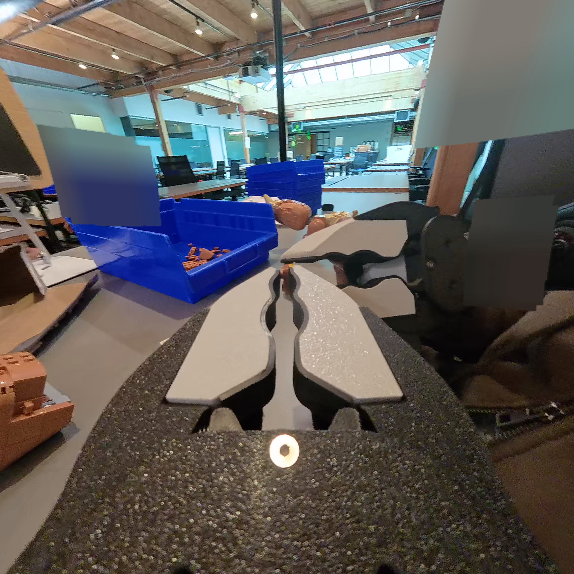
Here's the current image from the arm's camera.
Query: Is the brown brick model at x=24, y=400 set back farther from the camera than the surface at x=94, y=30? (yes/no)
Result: No.
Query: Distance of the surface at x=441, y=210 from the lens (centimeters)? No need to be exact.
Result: I'd estimate 153 cm.
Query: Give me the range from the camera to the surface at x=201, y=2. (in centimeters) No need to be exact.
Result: 387 cm or so.
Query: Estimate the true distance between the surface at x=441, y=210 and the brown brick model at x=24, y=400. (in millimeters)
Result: Approximately 1876 mm.
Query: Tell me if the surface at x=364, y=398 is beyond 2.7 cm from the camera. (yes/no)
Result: Yes.
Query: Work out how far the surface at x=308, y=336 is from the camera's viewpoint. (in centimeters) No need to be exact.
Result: Estimated at 8 cm.
